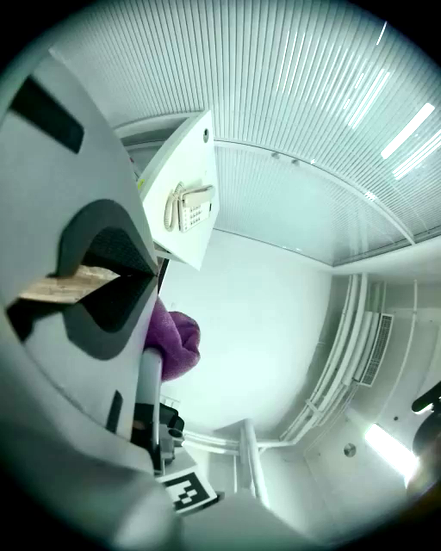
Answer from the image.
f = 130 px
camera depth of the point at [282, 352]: 1.63 metres
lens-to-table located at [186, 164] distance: 0.38 metres
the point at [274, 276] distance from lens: 1.69 metres
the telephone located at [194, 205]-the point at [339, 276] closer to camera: the telephone located at [194, 205]
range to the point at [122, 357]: 0.05 metres
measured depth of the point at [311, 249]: 1.33 metres
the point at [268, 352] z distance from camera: 1.63 metres
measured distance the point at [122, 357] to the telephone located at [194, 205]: 0.51 metres
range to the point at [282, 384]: 1.60 metres
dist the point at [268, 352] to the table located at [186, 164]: 2.09 metres
